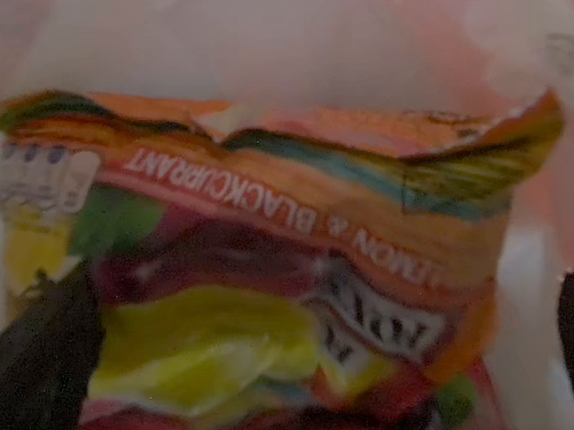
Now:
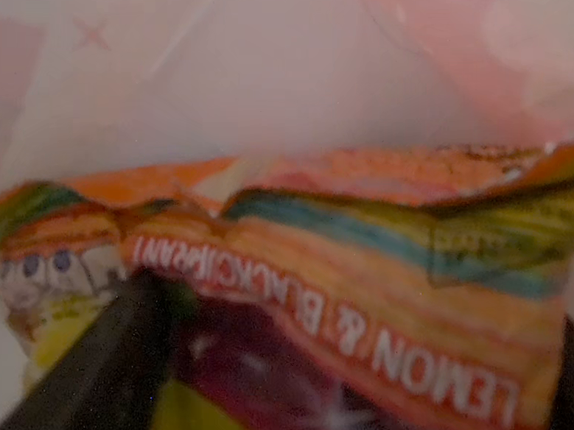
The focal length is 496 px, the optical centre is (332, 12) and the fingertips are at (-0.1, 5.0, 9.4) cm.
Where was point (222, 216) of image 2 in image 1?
[223, 145]
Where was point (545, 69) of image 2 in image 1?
[504, 55]
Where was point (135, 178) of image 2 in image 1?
[147, 101]
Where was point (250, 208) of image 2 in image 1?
[252, 143]
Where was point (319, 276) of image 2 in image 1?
[312, 197]
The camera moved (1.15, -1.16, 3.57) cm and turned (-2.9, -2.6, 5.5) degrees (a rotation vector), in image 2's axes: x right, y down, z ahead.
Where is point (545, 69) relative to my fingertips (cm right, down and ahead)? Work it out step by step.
Same point in image 1: (504, 55)
Lens distortion: small
Without the rotation = (504, 55) rotated by (2.9, 2.6, -5.5) degrees = (531, 12)
Shift in y = 12 − 69 = -57 px
Pixels from centre = 12 − 12 = 0 px
Depth = (focal length × move down − pixels from centre × move ahead) ÷ shift = (496 × (-1.16) − 0 × 3.57) ÷ (-57) = (-575.36 − 0) ÷ (-57) = -575.36 ÷ (-57) = 10.1 cm
Right of the camera = (x − centre x) × depth ÷ focal length = (545 − 332) × 10.1 ÷ 496 = 4.3 cm
Down from the camera = (y − centre y) × depth ÷ focal length = (69 − 12) × 10.1 ÷ 496 = 1.2 cm
From the fingertips = (right, down, depth) − fingertips = (4.3, 1.2, 10.1) − (-0.1, 5.0, 9.4) = (4.4, -3.8, 0.7) cm
Would the fingertips close on that exact spot? no
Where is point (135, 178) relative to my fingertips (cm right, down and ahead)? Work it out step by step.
Same point in image 1: (147, 101)
Lens distortion: small
Without the rotation = (147, 101) rotated by (2.9, 2.6, -5.5) degrees = (182, 90)
Shift in y = 90 − 178 = -88 px
Pixels from centre = 90 − 12 = 78 px
Depth = (focal length × move down − pixels from centre × move ahead) ÷ shift = (496 × (-1.16) − 78 × 3.57) ÷ (-88) = (-575.36 − 278.46) ÷ (-88) = -853.82 ÷ (-88) = 9.7 cm
Right of the camera ≈ -3.9 cm
Down from the camera ≈ 3.0 cm
From the fingertips = (right, down, depth) − fingertips = (-3.9, 3.0, 9.7) − (-0.1, 5.0, 9.4) = (-3.8, -2.0, 0.3) cm
Would the fingertips close on that exact spot? maybe
